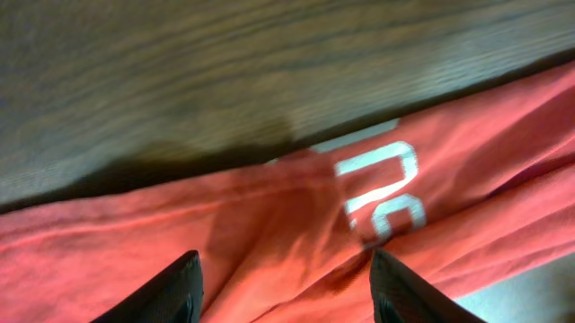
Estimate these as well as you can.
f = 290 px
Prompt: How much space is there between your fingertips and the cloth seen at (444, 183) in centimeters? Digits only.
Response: 11.4

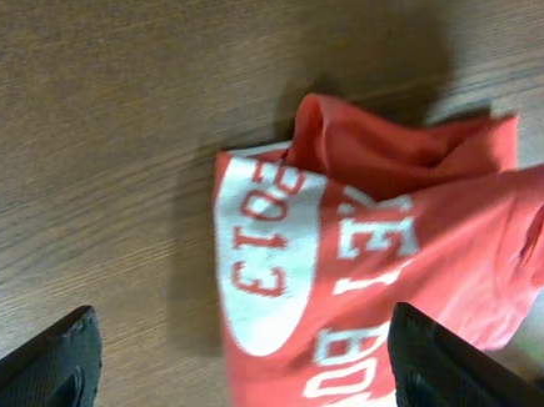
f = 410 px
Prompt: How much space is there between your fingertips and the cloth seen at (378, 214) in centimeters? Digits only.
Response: 14.5

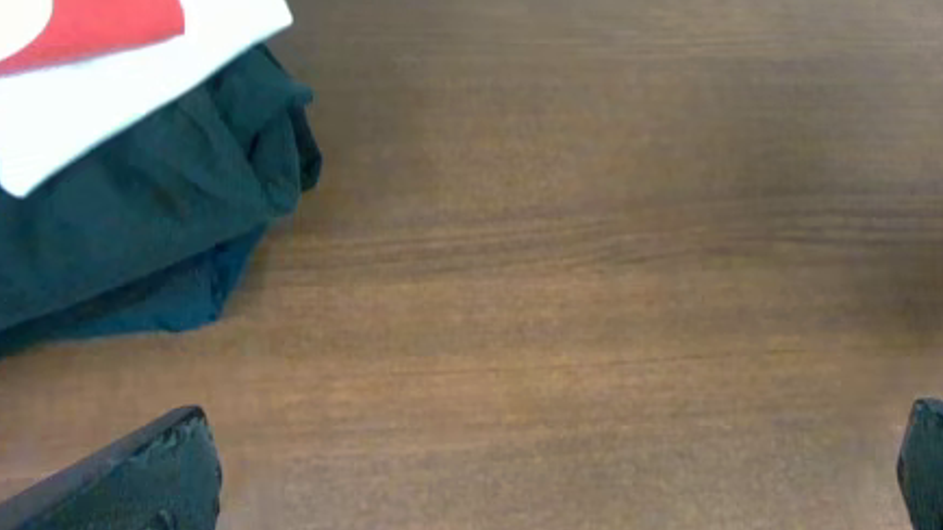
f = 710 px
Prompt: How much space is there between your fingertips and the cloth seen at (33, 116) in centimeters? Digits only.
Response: 29.4

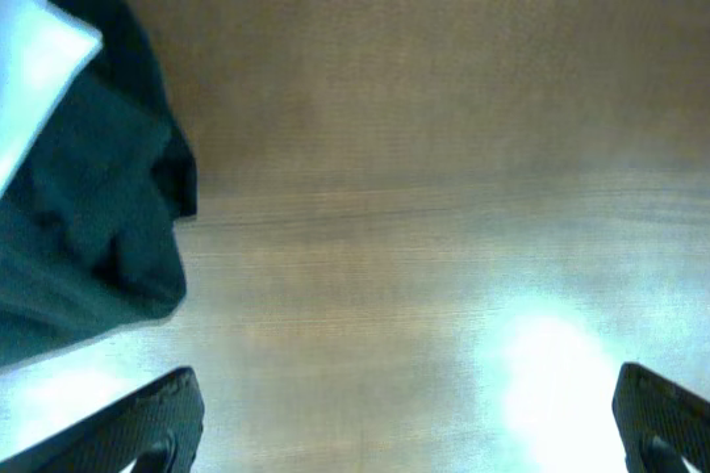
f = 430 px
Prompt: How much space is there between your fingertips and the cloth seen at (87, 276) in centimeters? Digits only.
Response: 13.9

